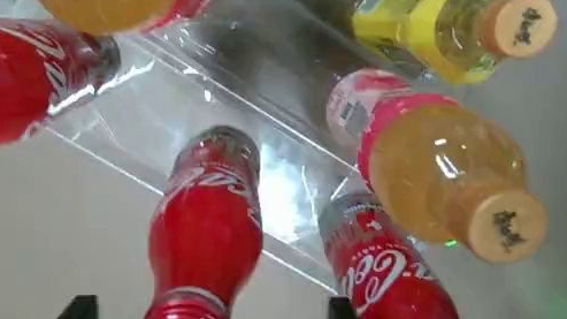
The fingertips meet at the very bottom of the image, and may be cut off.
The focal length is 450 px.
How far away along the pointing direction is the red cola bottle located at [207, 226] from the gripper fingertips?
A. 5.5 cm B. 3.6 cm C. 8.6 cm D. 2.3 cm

D

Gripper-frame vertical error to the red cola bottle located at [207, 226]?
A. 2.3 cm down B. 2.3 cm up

B

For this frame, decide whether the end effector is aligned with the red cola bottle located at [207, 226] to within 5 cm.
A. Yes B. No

A

